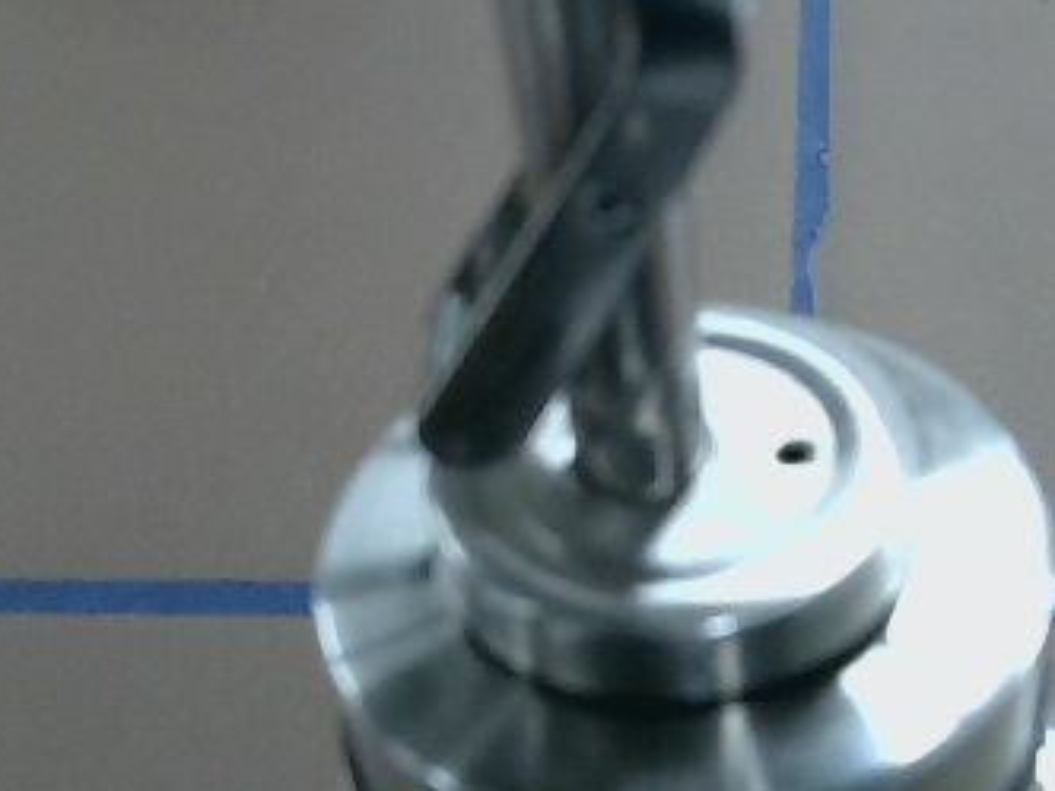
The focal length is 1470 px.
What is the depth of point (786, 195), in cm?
42.0
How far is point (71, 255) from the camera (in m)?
0.420
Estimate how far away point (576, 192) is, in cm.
7.9
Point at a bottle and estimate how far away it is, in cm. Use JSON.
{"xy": [684, 601], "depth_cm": 9.0}
